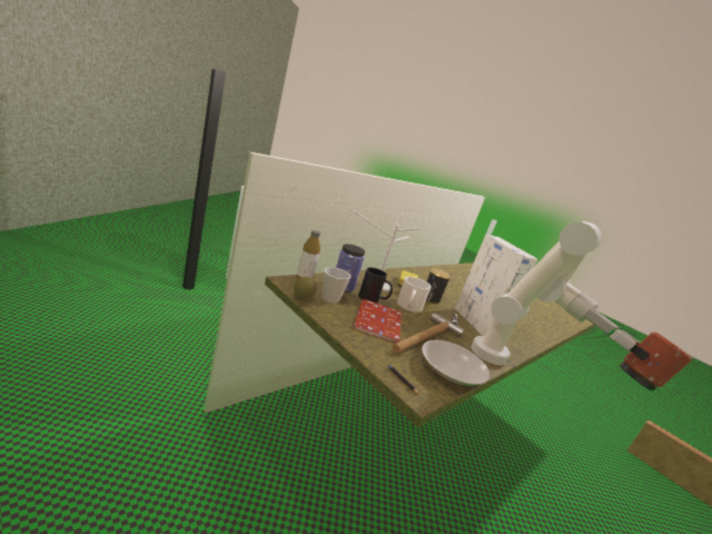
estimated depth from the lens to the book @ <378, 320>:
43 inches
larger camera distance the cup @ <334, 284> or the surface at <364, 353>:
The cup @ <334, 284>
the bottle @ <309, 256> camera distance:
47 inches
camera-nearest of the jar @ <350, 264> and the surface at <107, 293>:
The jar @ <350, 264>
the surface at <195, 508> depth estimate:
47 inches
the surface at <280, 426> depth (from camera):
62 inches
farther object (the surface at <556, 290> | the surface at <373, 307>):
The surface at <373, 307>
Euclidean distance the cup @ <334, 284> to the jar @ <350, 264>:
5 inches
